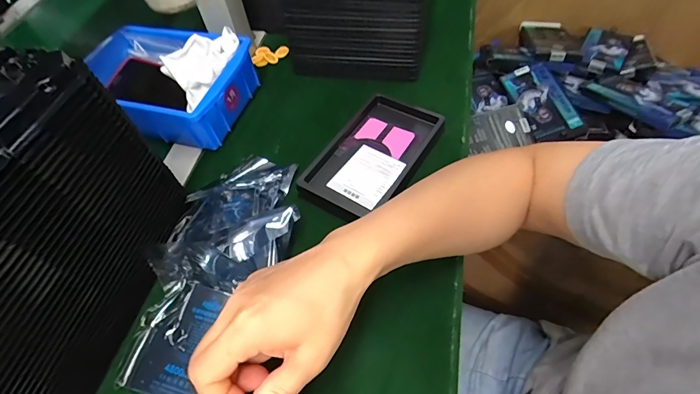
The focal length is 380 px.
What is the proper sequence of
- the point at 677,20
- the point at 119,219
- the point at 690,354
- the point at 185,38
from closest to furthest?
the point at 690,354
the point at 119,219
the point at 185,38
the point at 677,20

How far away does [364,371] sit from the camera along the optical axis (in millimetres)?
298

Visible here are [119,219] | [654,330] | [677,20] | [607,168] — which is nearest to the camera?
[654,330]

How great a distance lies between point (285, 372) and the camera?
0.224 metres

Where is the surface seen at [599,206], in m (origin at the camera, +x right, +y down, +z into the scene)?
(0.175, 0.006, 0.265)

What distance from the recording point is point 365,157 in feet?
1.348

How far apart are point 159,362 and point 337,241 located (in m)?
0.186

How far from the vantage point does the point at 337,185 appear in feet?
1.275

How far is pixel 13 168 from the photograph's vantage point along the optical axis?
232 millimetres

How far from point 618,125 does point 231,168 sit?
717mm

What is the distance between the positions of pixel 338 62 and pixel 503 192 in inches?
10.97

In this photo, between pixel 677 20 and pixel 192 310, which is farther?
pixel 677 20

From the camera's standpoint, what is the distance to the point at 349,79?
49.6cm

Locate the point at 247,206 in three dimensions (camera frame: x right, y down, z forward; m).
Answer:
(-0.105, 0.009, 0.387)

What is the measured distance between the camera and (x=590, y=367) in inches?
10.82

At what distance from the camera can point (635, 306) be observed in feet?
0.816

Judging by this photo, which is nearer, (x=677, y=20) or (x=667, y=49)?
(x=677, y=20)

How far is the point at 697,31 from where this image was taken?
0.821 m

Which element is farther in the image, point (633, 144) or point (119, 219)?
point (119, 219)

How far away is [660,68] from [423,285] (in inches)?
30.69

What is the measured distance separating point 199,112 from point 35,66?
153mm

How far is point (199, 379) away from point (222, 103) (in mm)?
304

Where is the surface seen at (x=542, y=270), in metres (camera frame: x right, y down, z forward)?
(0.264, 0.101, 0.520)
